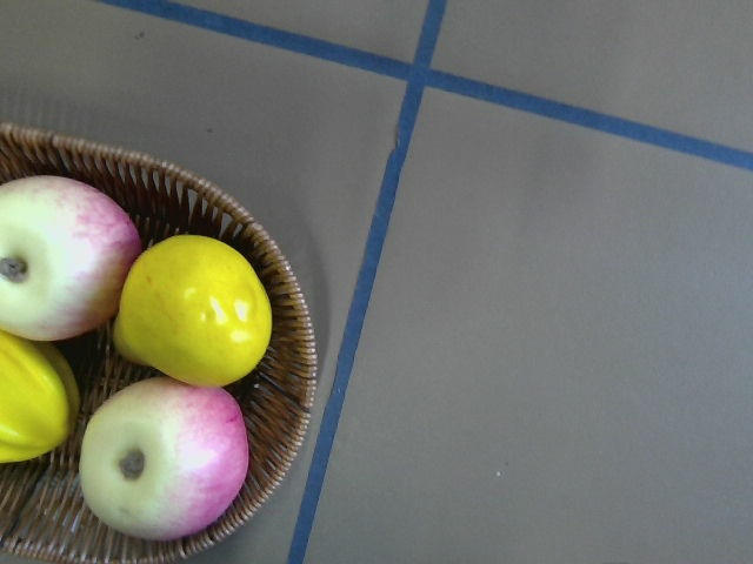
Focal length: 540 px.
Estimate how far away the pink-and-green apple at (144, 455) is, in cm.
25.7
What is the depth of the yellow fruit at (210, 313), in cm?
25.4
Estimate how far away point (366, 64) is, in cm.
31.1
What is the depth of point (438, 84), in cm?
31.3
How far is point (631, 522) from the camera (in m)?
0.349
